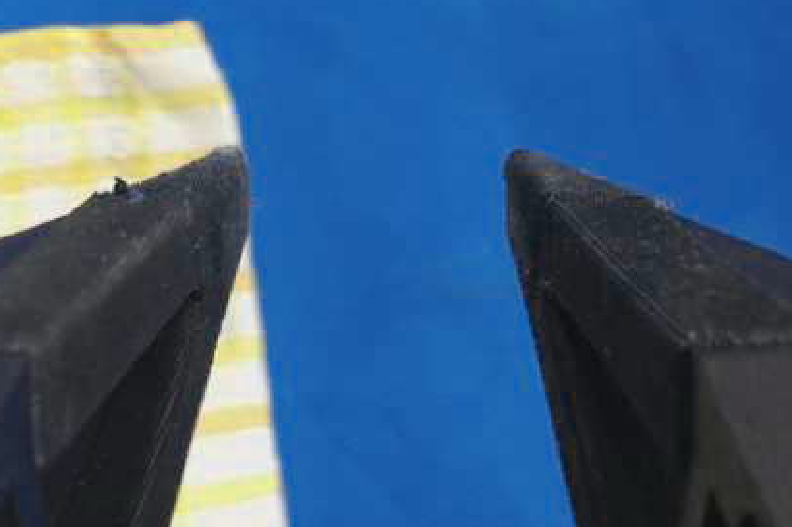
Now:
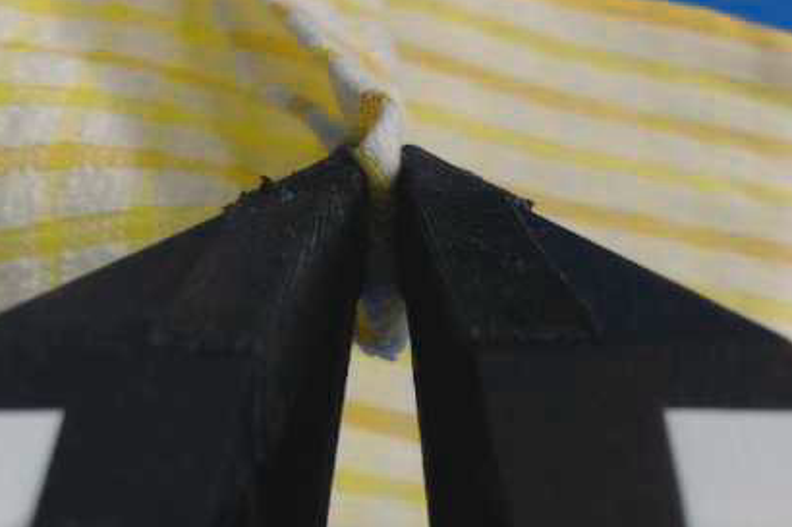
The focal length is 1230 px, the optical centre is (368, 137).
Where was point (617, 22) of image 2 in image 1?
out of view
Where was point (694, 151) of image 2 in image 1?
[57, 201]
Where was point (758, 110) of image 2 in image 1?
[126, 124]
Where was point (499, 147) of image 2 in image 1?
out of view
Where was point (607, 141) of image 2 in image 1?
out of view
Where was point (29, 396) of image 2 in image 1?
on the gripper
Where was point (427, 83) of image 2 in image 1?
out of view
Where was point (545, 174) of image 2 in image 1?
out of view
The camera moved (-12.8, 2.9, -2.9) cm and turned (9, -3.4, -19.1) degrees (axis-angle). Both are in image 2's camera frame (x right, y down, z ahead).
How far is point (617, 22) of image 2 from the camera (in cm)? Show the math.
Match in image 1: out of view, so can't triangulate
Estimated depth ≈ 28.6 cm
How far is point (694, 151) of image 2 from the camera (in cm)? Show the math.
Match in image 1: (57, 201)
Lens distortion: small
With the camera's turn undone = (57, 201) rotated by (-9, 3.4, 19.1) degrees = (93, 298)
Parallax in x = 93 − 694 = -601 px
Pixels from centre = 93 − 368 = -275 px
Depth = (focal length × move right − pixels from centre × move ahead) ÷ parallax = (1230 × (-12.8) − (-275) × (-2.9)) ÷ (-601) = (-15744 − 797.5) ÷ (-601) = -16541.5 ÷ (-601) = 27.5 cm
